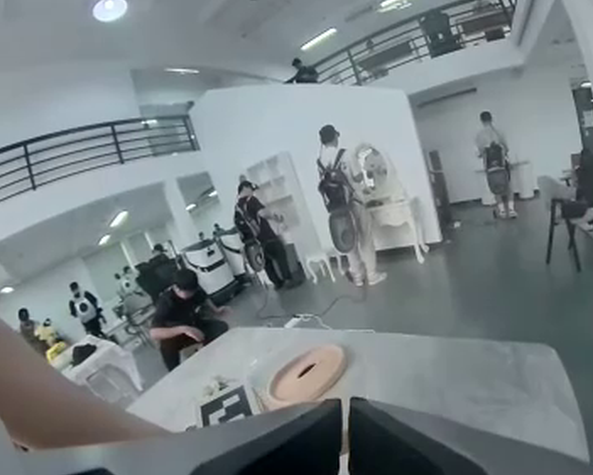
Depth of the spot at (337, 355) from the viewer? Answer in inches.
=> 24.8 inches
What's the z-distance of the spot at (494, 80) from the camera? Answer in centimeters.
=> 349.9 centimeters
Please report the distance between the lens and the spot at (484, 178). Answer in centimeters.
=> 418.1 centimeters
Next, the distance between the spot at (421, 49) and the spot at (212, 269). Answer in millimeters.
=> 5324 millimeters
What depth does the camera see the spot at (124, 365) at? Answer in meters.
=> 1.558 meters
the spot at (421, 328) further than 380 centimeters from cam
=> no
